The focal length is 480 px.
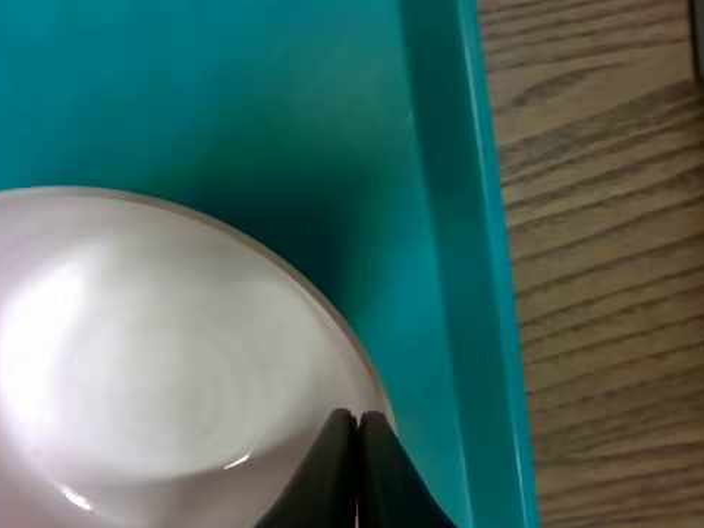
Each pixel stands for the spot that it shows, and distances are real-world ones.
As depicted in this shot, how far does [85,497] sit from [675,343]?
184 millimetres

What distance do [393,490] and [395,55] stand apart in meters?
0.107

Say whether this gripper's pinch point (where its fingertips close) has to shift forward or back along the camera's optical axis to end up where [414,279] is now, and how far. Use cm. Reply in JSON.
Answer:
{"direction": "forward", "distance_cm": 4.3}

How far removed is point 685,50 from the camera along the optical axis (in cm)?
13.3

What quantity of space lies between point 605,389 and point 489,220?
0.235 ft

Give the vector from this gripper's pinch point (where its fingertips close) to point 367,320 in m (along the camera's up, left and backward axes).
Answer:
(0.018, -0.004, -0.044)

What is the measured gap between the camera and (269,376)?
0.136 meters

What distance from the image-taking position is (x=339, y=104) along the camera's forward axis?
5.05 inches

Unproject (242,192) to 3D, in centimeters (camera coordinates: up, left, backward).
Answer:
(2.0, 3.0, -13.1)

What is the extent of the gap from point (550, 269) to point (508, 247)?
0.018 meters

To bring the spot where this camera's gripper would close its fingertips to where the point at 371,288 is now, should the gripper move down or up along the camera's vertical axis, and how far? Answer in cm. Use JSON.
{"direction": "up", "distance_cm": 2.7}

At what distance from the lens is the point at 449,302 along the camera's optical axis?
13.8 centimetres

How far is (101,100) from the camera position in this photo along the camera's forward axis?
124 mm

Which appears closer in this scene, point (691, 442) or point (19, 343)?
point (19, 343)

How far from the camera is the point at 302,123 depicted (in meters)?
0.129

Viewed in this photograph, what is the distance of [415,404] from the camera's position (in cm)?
14.5

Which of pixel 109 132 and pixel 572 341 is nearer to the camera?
pixel 109 132

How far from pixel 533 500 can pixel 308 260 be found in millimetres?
103

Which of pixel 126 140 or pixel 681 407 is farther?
pixel 681 407

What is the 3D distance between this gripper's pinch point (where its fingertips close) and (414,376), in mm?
52

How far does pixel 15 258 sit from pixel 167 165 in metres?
0.045

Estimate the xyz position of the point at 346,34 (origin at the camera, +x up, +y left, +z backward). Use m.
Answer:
(0.061, 0.001, -0.125)

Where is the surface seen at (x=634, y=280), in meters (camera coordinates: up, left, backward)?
(-0.005, -0.087, -0.145)

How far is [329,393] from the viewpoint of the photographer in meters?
0.136

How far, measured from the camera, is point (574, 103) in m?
0.134
